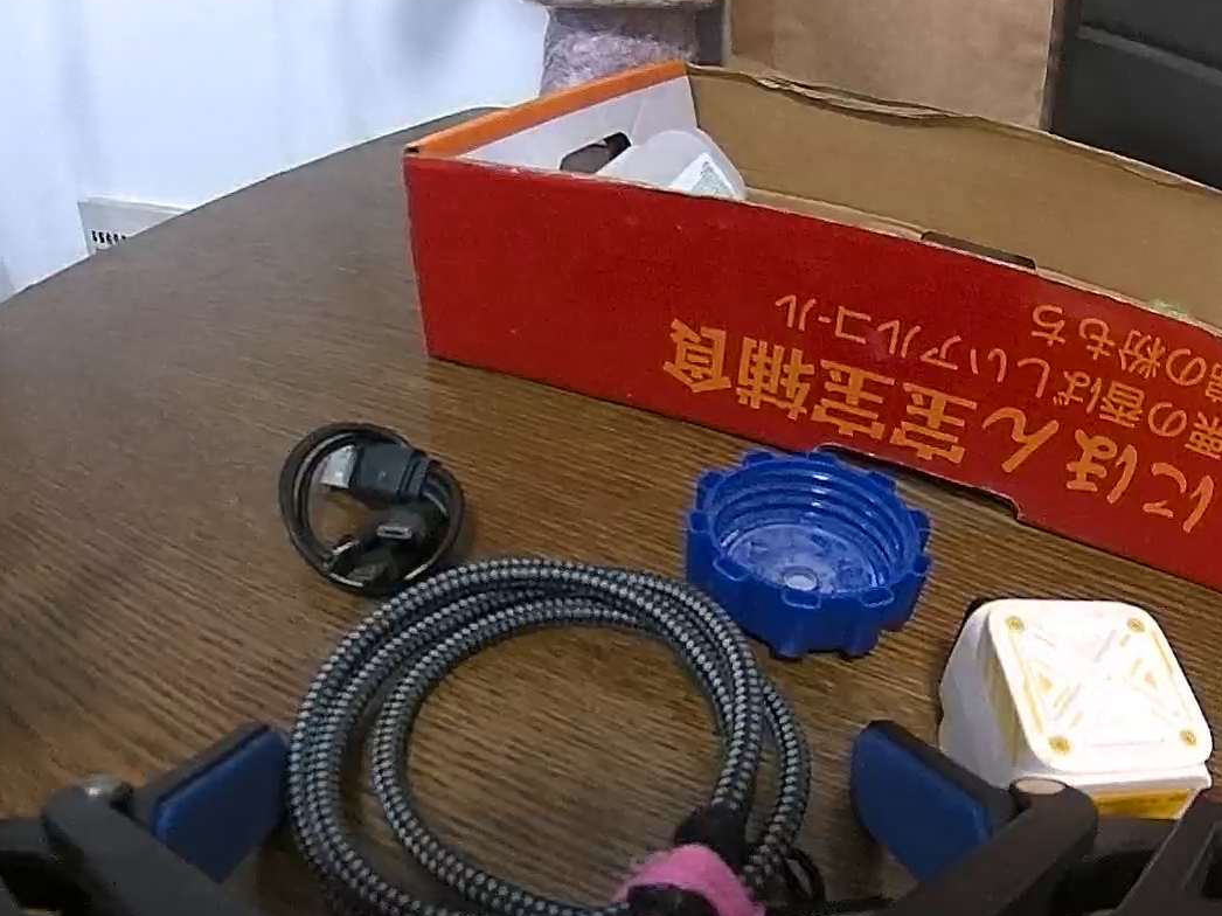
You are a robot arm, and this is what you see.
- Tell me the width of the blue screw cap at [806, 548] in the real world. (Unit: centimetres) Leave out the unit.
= 5.4
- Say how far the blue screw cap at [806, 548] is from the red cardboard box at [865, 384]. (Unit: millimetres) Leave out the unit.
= 57
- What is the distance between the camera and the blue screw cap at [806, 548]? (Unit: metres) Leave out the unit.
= 0.184
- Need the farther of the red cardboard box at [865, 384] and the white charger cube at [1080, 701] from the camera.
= red cardboard box
